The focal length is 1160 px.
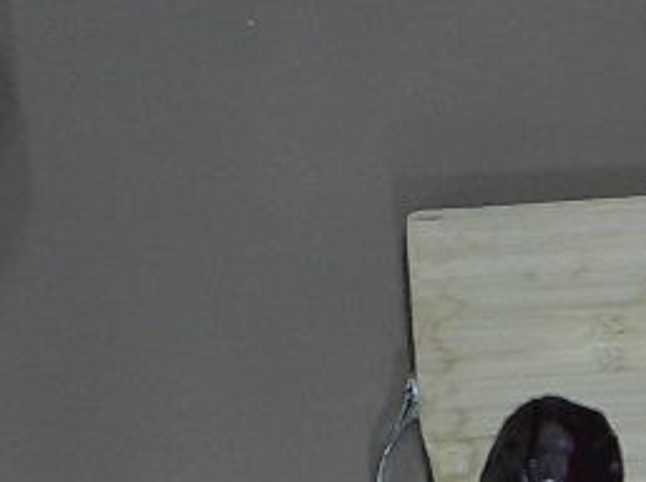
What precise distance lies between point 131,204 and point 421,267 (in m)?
0.114

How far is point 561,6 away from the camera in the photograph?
1.410 feet

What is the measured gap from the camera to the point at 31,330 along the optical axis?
0.465 m

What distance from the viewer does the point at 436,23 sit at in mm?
436

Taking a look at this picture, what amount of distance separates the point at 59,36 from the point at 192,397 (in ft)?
0.482

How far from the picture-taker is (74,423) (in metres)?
0.468

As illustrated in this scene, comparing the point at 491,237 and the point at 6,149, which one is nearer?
the point at 491,237

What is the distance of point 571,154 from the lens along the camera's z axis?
1.431 ft

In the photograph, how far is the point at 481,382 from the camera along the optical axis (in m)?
0.435

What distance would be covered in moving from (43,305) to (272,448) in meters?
0.103

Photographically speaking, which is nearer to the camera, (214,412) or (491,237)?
(491,237)

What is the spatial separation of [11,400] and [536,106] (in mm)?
230

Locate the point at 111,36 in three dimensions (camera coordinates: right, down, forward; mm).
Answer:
(-80, -78, 449)

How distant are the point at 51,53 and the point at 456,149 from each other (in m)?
0.158

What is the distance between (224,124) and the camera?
1.472 ft

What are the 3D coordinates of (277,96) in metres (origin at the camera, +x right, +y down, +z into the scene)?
(-0.017, -0.055, 0.445)

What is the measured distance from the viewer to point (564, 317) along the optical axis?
16.92 inches

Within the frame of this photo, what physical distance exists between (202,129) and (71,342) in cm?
9.6

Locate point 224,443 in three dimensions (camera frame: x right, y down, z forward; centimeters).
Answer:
(-3.7, 7.7, 46.3)

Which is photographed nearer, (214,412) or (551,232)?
(551,232)

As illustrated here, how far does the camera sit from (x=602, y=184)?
43.6 centimetres
